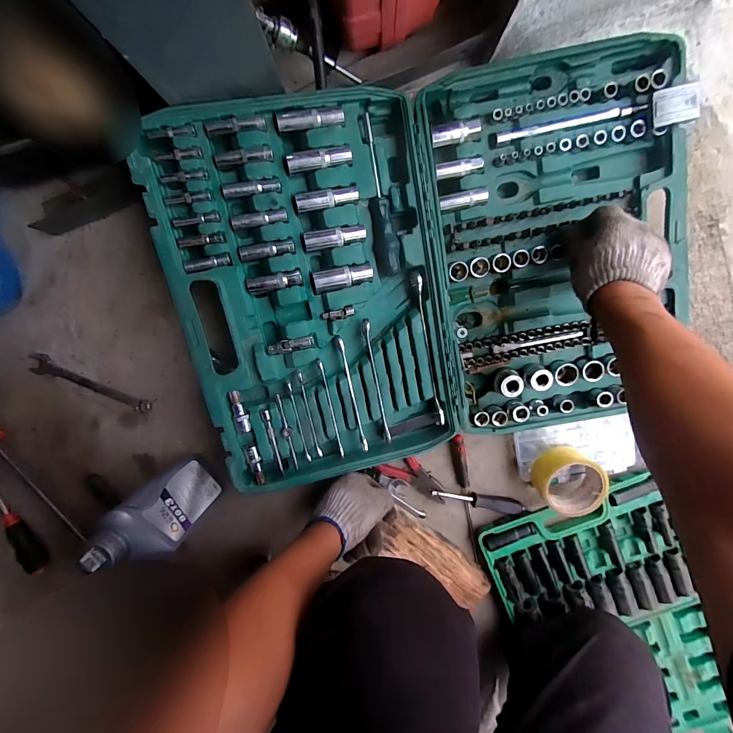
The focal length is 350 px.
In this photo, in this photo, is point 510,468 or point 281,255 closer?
point 281,255

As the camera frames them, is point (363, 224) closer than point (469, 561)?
Yes

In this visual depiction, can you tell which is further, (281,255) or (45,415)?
(45,415)

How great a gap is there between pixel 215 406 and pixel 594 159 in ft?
1.88

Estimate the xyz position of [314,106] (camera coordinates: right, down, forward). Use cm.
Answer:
(-6.0, -30.0, 39.7)

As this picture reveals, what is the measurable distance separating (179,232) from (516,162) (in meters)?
0.42

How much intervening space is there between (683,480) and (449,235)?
0.35 m

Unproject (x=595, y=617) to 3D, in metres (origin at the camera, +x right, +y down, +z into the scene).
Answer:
(0.328, 0.358, 0.493)

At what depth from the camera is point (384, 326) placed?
492 millimetres

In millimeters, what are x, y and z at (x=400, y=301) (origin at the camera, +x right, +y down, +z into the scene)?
(48, -92, 492)

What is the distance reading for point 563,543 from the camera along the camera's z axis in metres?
0.55

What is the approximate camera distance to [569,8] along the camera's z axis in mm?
402

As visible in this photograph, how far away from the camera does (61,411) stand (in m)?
0.55

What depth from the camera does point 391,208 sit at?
0.44 meters

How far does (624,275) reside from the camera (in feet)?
1.15

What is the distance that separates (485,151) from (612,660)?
67.2cm

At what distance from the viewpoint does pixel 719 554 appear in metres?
0.21

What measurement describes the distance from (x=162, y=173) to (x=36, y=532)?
607 mm

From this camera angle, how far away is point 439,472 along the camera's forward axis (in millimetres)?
555

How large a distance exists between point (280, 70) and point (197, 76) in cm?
17.3

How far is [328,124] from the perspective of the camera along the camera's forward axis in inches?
15.82
